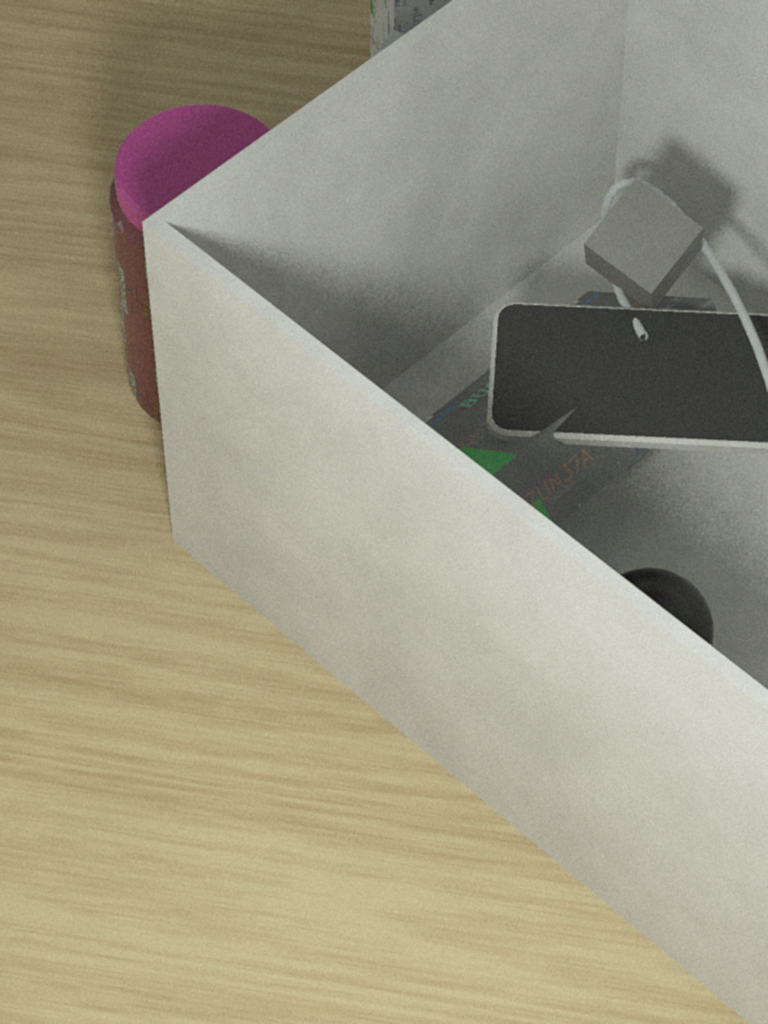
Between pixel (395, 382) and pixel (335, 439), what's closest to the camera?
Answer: Pixel (335, 439)
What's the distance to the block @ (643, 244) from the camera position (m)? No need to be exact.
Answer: 1.4 m
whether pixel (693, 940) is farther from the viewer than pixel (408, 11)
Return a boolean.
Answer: False
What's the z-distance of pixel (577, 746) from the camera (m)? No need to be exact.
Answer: 1.3 m
